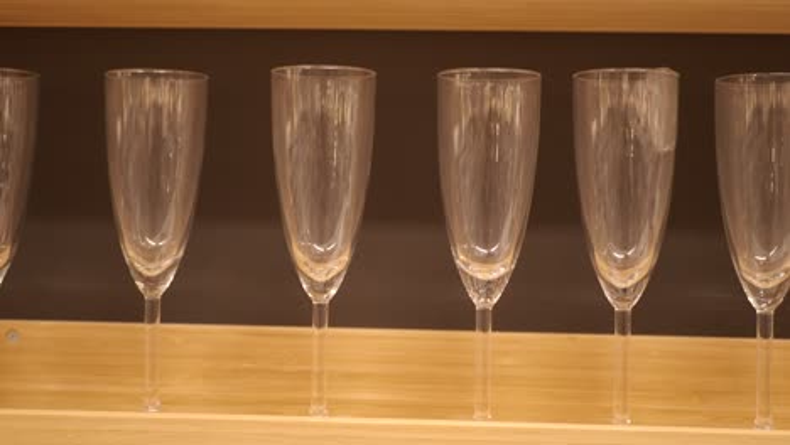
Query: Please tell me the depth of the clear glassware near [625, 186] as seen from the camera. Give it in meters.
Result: 1.19 meters
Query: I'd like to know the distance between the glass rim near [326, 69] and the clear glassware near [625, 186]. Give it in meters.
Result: 0.18 meters
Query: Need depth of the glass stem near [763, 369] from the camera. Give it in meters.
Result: 1.24 meters
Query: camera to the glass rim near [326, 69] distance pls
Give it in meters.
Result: 1.21 meters
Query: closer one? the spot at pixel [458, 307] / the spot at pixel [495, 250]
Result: the spot at pixel [495, 250]
